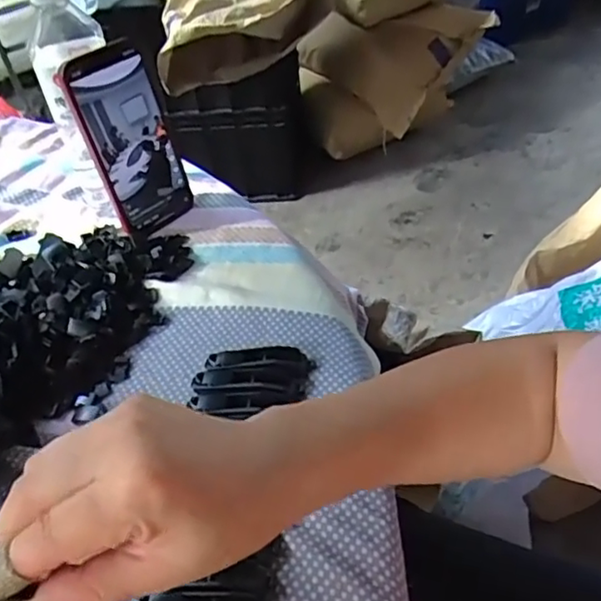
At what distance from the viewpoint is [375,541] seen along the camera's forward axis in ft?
1.139

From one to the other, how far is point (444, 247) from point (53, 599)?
5.553ft

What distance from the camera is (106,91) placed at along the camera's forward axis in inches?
20.29

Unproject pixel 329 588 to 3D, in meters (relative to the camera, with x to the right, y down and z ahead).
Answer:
(0.015, 0.153, 0.331)

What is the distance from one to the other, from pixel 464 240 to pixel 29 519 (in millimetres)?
1724

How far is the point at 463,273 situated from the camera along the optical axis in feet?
5.622

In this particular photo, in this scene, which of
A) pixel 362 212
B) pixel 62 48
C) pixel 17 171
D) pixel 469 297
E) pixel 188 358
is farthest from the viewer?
pixel 362 212

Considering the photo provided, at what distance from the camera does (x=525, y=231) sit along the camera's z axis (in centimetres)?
180.9

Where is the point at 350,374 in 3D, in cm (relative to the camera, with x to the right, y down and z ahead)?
(3.6, 5.2, 44.1)

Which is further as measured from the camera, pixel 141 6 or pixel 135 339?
pixel 141 6

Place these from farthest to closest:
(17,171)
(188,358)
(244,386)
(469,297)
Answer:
(469,297)
(17,171)
(188,358)
(244,386)

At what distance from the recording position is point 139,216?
57.3cm

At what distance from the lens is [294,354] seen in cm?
44.2

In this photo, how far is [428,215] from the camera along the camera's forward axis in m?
1.913

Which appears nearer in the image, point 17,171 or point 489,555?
point 489,555

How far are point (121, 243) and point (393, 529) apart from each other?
1.140 ft

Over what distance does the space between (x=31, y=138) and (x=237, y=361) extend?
0.478 metres

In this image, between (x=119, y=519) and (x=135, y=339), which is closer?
(x=119, y=519)

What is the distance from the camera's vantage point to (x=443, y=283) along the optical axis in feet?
5.490

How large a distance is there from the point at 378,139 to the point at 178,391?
6.217 feet

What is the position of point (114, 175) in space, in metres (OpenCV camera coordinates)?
(-0.163, -0.110, 0.546)

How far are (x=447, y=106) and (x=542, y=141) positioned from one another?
0.356 m

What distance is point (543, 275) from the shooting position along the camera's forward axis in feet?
3.726
